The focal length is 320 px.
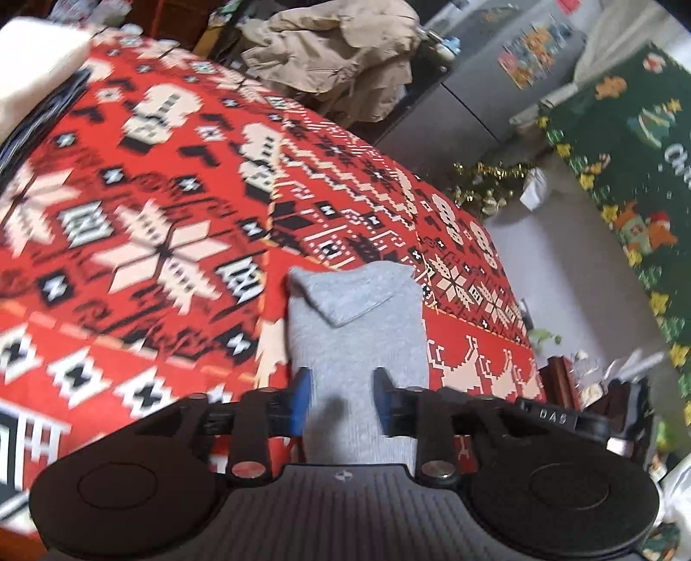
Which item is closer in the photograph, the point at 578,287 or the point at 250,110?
the point at 250,110

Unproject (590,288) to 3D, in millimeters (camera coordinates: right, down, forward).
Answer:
(957, -49, 985)

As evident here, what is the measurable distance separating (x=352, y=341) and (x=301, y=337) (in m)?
0.04

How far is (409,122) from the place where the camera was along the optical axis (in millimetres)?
1404

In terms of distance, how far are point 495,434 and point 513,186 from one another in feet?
5.22

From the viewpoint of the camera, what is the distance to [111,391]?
0.14m

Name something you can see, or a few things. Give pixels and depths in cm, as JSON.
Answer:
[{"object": "red cloth", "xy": [130, 242], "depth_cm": 18.3}, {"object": "grey knit", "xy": [359, 341], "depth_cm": 23.3}]

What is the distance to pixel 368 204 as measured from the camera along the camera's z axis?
409 mm

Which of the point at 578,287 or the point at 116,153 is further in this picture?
the point at 578,287

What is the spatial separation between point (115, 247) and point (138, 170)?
0.266 ft

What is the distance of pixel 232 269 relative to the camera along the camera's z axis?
0.23 metres

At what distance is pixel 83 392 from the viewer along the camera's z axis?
126 millimetres

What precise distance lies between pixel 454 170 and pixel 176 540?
67.35 inches

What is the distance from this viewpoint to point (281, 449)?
0.19 meters

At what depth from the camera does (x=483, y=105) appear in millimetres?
1276

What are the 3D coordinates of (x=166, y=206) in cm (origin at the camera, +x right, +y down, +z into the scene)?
(-13.8, -7.4, 21.5)

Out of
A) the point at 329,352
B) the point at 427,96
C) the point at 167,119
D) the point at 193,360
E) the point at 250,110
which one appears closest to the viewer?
the point at 193,360

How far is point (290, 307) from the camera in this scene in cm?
23.3
